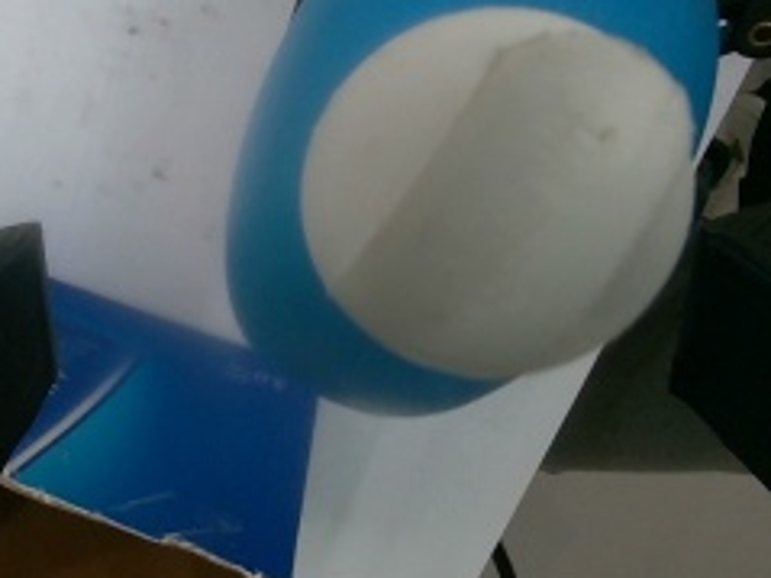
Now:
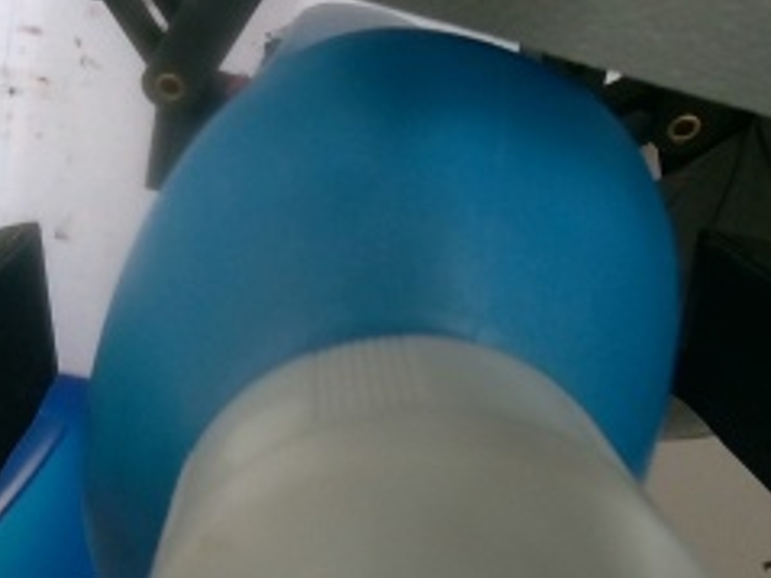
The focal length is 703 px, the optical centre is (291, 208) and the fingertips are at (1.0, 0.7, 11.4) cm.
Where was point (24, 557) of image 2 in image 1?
[104, 455]
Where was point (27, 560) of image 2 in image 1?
[107, 458]
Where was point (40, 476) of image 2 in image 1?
[120, 390]
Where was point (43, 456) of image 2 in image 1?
[121, 377]
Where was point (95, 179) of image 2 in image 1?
[201, 121]
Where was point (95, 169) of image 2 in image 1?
[201, 114]
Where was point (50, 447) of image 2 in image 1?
[126, 370]
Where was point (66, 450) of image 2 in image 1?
[144, 372]
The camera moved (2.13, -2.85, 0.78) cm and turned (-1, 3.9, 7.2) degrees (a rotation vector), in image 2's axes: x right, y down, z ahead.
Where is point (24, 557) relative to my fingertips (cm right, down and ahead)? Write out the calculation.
Same point in image 1: (104, 455)
Lens distortion: small
Corrected for the turn = (104, 455) rotated by (1, -3.9, -7.2) degrees = (86, 471)
Parallax in y = 471 − 557 = -86 px
Pixels from centre = 471 − 208 = 263 px
Depth = (focal length × move down − pixels from centre × move ahead) / parallax = (703 × (-2.85) − 263 × 0.78) / (-86) = (-2003.55 − 205.14) / (-86) = -2208.69 / (-86) = 25.7 cm
Right of the camera = (x − centre x) × depth / focal length = (24 − 291) × 25.7 / 703 = -9.8 cm
Down from the camera = (y − centre y) × depth / focal length = (557 − 208) × 25.7 / 703 = 12.8 cm
From the fingertips = (right, down, depth) − fingertips = (-9.8, 12.8, 25.7) − (1.0, 0.7, 11.4) = (-10.8, 12.1, 14.3) cm
If I closed now, would that point be between the fingertips? no
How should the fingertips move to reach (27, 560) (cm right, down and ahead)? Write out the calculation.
Same point in image 1: (107, 458)
Lens distortion: small
Corrected for the turn = (107, 458) rotated by (1, -3.9, -7.2) degrees = (89, 473)
Parallax in y = 473 − 560 = -87 px
Pixels from centre = 473 − 208 = 265 px
Depth = (focal length × move down − pixels from centre × move ahead) / parallax = (703 × (-2.85) − 265 × 0.78) / (-87) = (-2003.55 − 206.7) / (-87) = -2210.25 / (-87) = 25.4 cm
Right of the camera = (x − centre x) × depth / focal length = (27 − 291) × 25.4 / 703 = -9.5 cm
Down from the camera = (y − centre y) × depth / focal length = (560 − 208) × 25.4 / 703 = 12.7 cm
From the fingertips = (right, down, depth) − fingertips = (-9.5, 12.7, 25.4) − (1.0, 0.7, 11.4) = (-10.5, 12.0, 14.0) cm
If I closed now, would that point be between the fingertips? no
